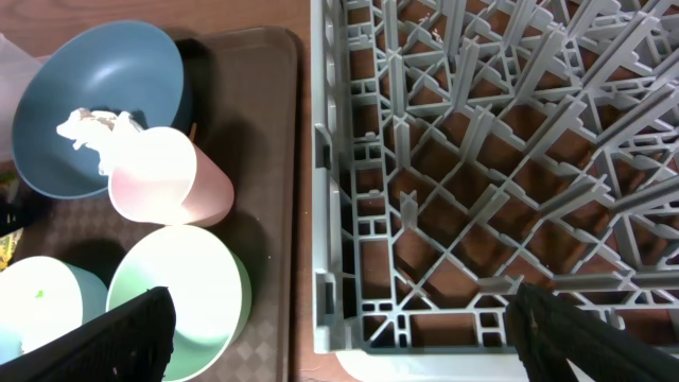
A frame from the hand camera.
Give the two-axis move, ignoring depth, that centers the gripper on the brown tray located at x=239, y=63.
1: right: 11.1 cm and up: 4.0 cm
2: left: 11.1 cm and up: 4.0 cm
3: right: 11.1 cm and down: 4.0 cm
4: left: 11.1 cm and down: 4.0 cm
2: left: 11.1 cm and up: 4.0 cm
Tell me how far the end effector's fingertips are from the pink cup.
1: 12.3 cm
2: 25.0 cm
3: 17.6 cm
4: 35.5 cm
2: 25.0 cm
What depth would a depth sensor at the camera report for the brown tray?
1: 18.2 cm
2: 38.3 cm
2: 38.3 cm
